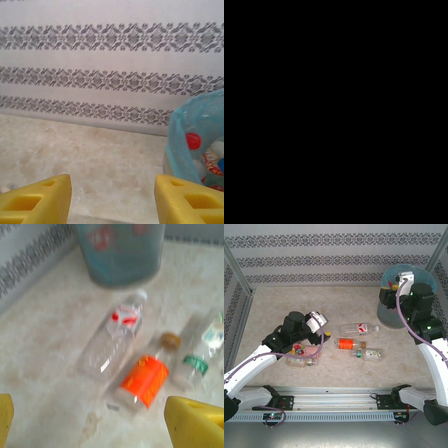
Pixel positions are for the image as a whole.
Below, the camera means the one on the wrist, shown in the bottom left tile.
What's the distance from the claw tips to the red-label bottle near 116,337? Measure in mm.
around 293 millimeters
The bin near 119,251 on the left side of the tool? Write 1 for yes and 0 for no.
0
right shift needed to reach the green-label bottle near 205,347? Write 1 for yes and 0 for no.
1
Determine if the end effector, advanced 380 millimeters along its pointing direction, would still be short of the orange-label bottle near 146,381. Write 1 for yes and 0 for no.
0
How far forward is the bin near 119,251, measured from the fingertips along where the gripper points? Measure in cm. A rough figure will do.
around 40 centimeters
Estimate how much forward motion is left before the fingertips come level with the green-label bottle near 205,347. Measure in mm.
around 199 millimeters
